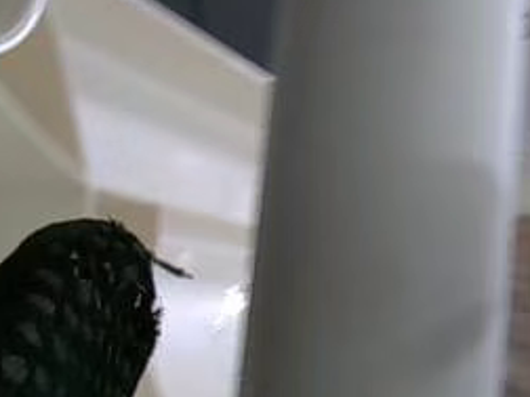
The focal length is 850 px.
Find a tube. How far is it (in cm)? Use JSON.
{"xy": [392, 236], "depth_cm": 8.0}
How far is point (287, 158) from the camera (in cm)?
8.7
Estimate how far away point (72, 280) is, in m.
0.081
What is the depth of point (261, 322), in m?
0.085
